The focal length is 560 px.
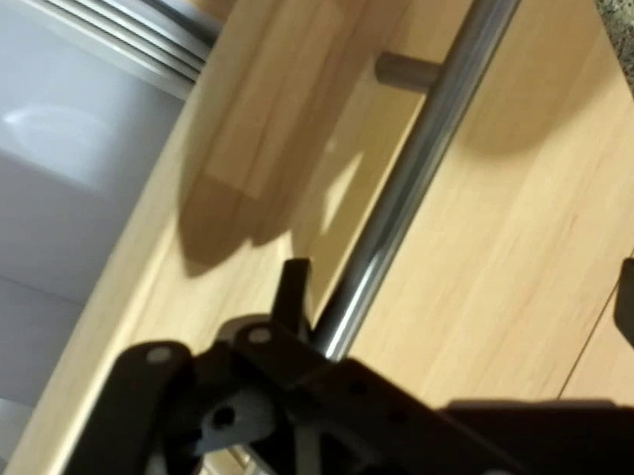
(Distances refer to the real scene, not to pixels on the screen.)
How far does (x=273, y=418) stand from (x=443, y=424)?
0.046 metres

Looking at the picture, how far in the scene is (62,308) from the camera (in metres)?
0.590

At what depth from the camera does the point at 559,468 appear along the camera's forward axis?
81 mm

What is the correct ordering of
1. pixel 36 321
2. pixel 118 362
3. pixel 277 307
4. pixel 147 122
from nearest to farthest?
pixel 118 362, pixel 277 307, pixel 36 321, pixel 147 122

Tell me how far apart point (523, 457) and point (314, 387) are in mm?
34

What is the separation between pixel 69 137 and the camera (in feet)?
1.892

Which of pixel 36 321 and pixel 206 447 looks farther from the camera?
pixel 36 321

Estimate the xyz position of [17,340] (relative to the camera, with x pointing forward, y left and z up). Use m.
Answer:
(0.493, 0.249, -0.086)

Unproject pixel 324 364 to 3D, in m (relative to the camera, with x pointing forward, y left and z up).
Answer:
(0.106, -0.002, -0.024)

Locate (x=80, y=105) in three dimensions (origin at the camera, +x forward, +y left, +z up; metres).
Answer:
(0.570, 0.231, 0.130)

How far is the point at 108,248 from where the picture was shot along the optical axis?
614 millimetres

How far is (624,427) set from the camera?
0.089m

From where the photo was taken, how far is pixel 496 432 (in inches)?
3.52

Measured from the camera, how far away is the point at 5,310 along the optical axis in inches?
21.02

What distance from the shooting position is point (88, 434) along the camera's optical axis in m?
0.091

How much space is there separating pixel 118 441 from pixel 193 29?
0.330m

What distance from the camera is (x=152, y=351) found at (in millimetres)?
109

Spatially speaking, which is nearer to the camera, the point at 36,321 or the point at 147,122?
the point at 36,321

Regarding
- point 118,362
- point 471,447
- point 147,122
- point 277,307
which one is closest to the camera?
point 471,447

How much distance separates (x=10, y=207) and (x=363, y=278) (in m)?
0.540

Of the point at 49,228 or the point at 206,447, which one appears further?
the point at 49,228

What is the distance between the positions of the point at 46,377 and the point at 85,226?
0.193 metres

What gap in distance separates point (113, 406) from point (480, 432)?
0.199ft
